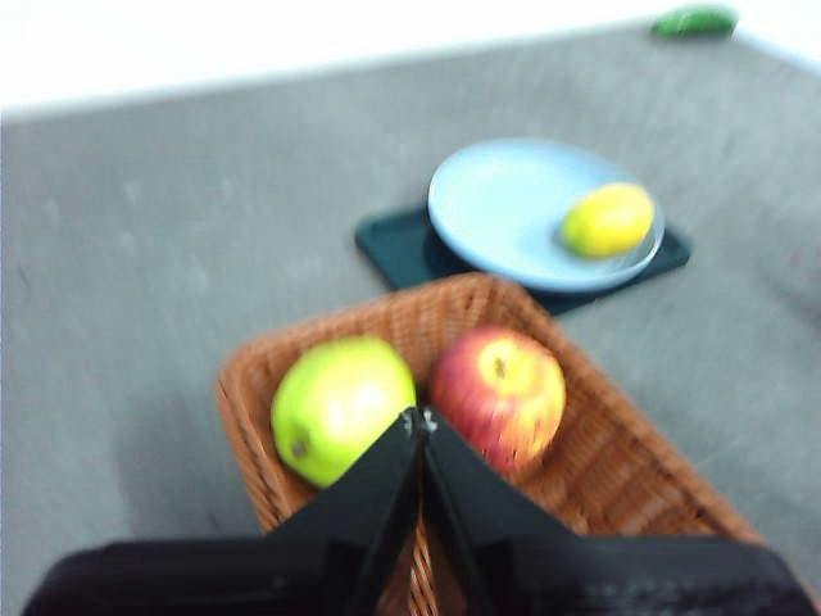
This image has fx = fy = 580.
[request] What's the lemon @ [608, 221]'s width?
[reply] 7.6 cm
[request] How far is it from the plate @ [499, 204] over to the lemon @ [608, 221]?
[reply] 12.0 cm
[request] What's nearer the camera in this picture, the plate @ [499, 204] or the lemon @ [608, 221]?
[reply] the lemon
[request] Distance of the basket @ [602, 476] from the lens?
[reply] 31.5 cm
